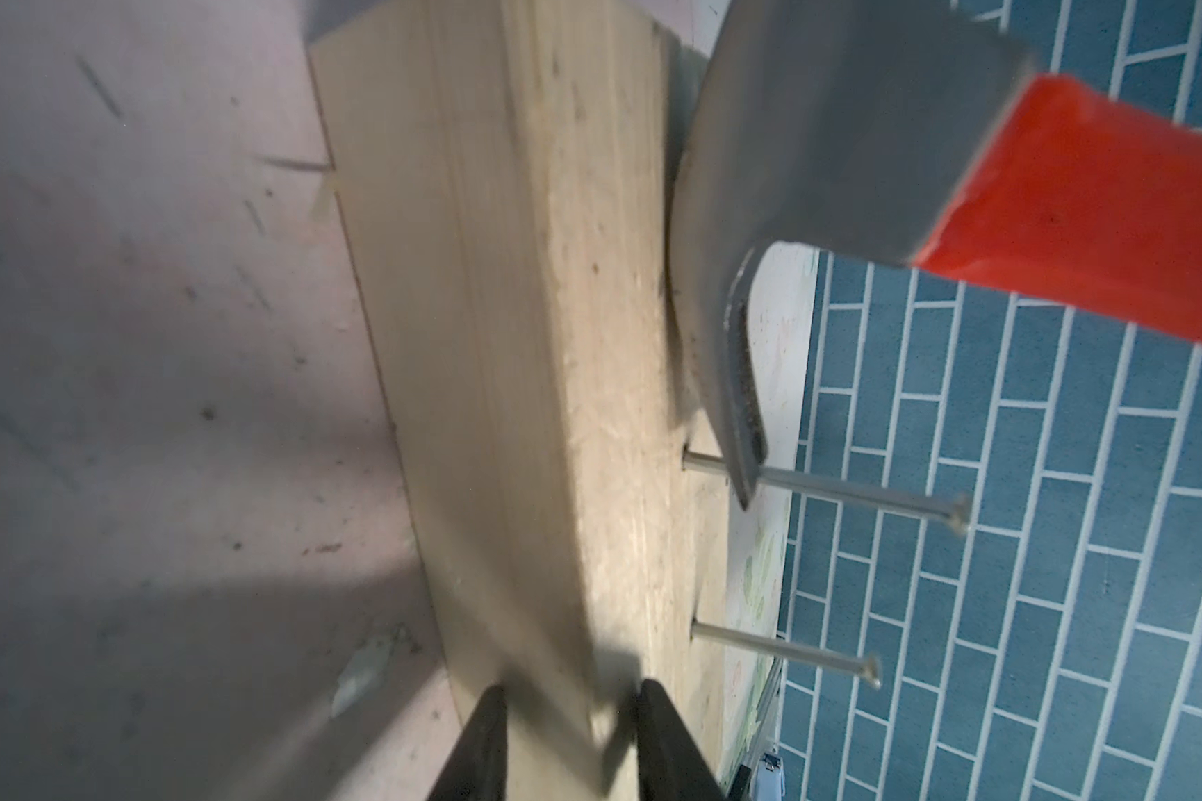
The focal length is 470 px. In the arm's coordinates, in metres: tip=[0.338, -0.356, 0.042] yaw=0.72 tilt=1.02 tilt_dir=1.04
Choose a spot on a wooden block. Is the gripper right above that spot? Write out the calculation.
Wooden block: pixel (513, 435)
Going straight down, the gripper lands at: (474, 641)
Offset right in the image ≈ -0.019 m, after correcting for the viewing angle (in raw pixels, the point is right of the landing spot)
Offset up in the image ≈ 0.054 m
Image right, in the arm's axes = (cos(yaw), sin(yaw)) = (cos(0.72), sin(0.72)) = (0.752, 0.659)
Image up, in the arm's axes = (-sin(yaw), cos(yaw)) = (-0.659, 0.752)
Move = offset right × image right + offset up × image up = -0.019 × (0.752, 0.659) + 0.054 × (-0.659, 0.752) = (-0.050, 0.028) m
New position = tip + move = (0.338, -0.356) + (-0.050, 0.028) = (0.288, -0.328) m
Distance to move = √((-0.050)² + 0.028²) = 0.057 m
Lined up (within 0.02 m)? 0.057 ≥ 0.02, so no
